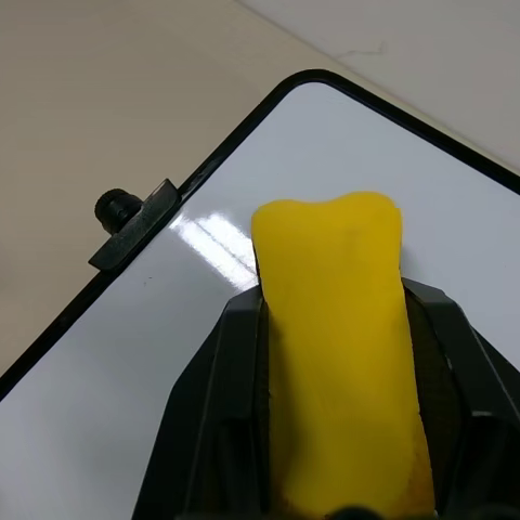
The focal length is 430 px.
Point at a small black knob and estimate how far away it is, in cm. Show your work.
Pixel: (115, 208)
Opposite edges: (101, 222), (129, 194)
Size in pixels = √((129 − 101)² + (222 − 194)²) = 40 px
Real size ≈ 1.2 cm
Depth = focal length × real size ÷ size in pixels = 430 × 1.2 ÷ 40 = 12.9 cm
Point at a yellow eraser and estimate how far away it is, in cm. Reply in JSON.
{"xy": [349, 444], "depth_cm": 8.1}
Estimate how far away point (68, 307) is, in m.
0.12
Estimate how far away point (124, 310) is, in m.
0.12
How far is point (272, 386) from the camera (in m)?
0.09
